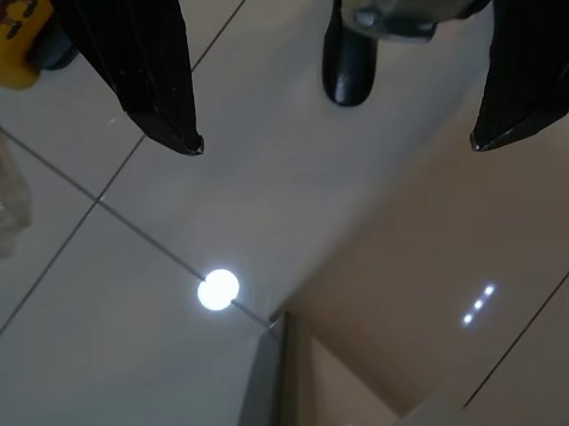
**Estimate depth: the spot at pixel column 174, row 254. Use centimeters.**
about 65.0 cm

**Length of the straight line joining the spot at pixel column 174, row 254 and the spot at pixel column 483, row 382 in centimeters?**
about 47.3 cm

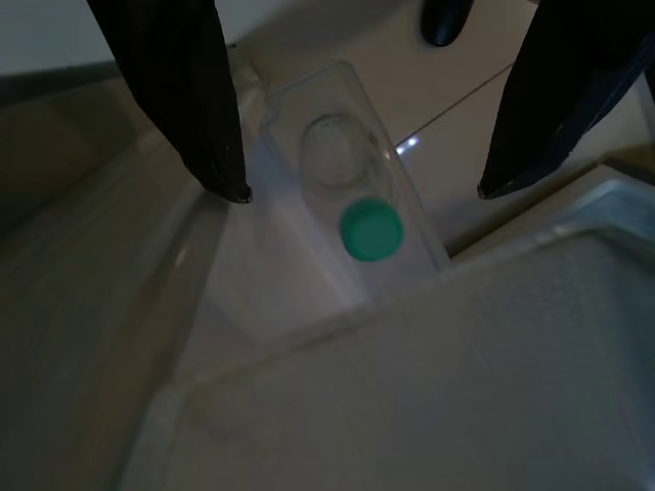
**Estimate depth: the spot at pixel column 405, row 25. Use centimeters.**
about 63.3 cm

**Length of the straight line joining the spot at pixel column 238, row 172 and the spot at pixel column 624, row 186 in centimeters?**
about 83.0 cm

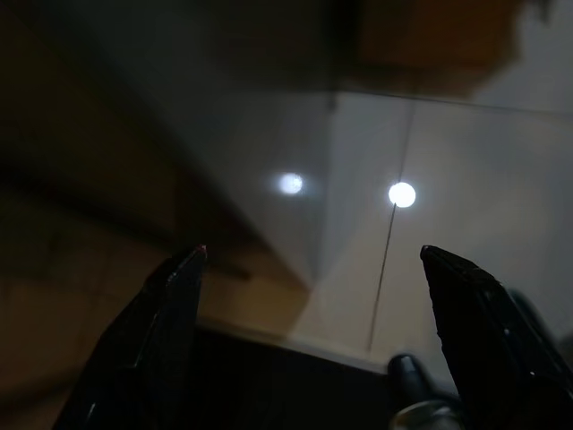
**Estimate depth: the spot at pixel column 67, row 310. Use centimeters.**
about 84.3 cm

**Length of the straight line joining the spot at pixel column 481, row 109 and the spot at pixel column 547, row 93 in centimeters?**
about 15.6 cm

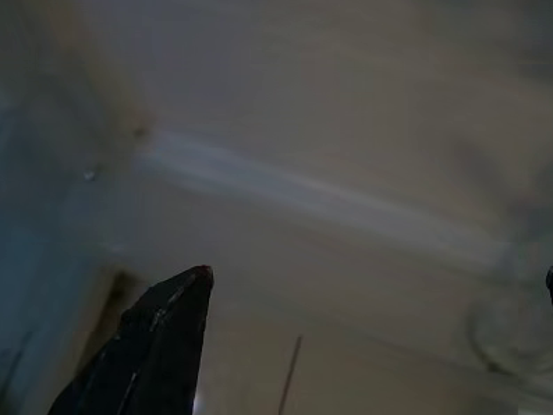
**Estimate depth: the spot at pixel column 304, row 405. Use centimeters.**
about 68.5 cm

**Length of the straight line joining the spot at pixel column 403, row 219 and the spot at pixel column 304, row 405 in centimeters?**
about 36.1 cm

